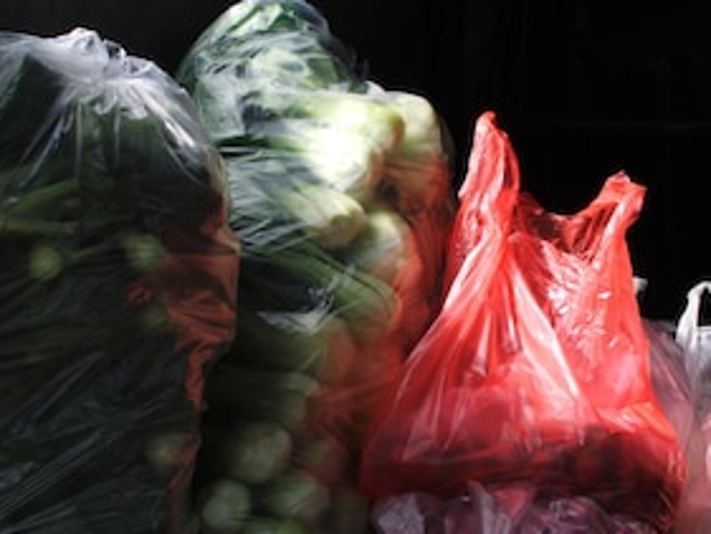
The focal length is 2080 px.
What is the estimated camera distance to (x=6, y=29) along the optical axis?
3118 millimetres

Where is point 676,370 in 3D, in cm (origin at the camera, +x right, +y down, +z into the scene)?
(51, 16, 329)

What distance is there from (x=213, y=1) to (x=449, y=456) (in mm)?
973

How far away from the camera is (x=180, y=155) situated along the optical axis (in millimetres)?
2792

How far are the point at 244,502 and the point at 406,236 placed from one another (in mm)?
481

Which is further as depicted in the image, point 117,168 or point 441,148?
point 441,148

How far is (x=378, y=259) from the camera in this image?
307 cm

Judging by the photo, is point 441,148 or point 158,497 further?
point 441,148

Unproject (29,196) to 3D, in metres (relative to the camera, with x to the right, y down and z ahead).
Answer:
(-0.42, -0.09, 2.69)

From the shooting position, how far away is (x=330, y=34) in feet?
11.3

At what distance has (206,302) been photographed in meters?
2.82

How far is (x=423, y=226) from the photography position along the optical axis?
10.6ft

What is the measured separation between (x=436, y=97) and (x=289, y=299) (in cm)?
113

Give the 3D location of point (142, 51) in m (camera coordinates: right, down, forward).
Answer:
(-0.35, -0.35, 3.39)

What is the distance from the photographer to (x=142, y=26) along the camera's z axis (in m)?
3.38

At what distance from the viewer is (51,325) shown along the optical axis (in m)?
2.71

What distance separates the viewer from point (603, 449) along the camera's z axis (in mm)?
2952

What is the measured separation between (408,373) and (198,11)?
31.9 inches

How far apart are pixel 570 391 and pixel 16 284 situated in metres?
0.82

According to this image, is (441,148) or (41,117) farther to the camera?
(441,148)

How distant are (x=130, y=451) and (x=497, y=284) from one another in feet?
2.13
